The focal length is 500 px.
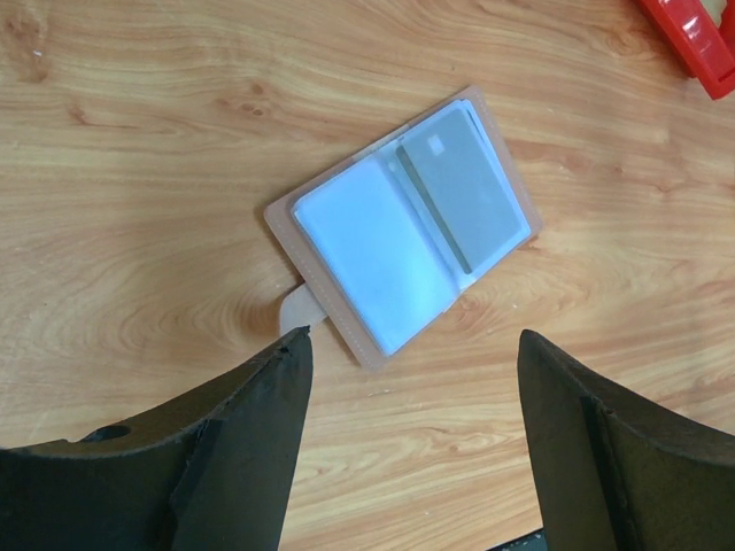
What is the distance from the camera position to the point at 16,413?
214 millimetres

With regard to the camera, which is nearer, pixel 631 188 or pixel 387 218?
pixel 387 218

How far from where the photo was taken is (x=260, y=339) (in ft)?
0.836

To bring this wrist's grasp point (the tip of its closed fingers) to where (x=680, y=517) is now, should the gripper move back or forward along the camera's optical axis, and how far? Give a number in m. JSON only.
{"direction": "back", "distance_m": 0.095}

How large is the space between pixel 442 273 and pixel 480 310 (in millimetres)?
46

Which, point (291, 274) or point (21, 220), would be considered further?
point (291, 274)

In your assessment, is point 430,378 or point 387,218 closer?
point 387,218

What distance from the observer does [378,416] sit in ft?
0.929

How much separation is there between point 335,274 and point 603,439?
0.188 m

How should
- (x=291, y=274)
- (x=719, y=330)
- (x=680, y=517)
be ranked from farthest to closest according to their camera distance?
(x=719, y=330)
(x=291, y=274)
(x=680, y=517)

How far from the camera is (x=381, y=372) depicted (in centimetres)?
28.4

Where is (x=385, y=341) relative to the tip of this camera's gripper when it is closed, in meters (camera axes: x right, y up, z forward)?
(-0.004, -0.017, 0.120)

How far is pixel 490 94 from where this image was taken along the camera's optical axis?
0.314 m

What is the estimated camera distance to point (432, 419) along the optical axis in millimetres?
298

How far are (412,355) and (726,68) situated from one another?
34.1 cm

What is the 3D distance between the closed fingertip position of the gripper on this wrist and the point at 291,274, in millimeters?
126

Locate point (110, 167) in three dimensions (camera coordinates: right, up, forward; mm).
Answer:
(-110, 47, 227)

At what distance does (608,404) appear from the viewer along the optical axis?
8.6 centimetres

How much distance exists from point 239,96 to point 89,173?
76 mm

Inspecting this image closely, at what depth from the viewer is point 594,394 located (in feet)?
0.299

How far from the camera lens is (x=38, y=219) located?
0.216 meters

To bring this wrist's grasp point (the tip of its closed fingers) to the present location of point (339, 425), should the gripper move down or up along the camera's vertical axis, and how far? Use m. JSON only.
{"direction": "down", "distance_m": 0.063}

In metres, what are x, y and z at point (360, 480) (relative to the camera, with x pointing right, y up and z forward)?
(-0.004, -0.115, 0.278)

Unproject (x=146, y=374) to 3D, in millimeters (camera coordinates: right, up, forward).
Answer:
(-99, -45, 233)

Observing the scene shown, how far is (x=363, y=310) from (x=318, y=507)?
109mm

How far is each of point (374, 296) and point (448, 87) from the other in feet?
0.454

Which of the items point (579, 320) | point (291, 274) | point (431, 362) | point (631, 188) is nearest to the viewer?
point (291, 274)
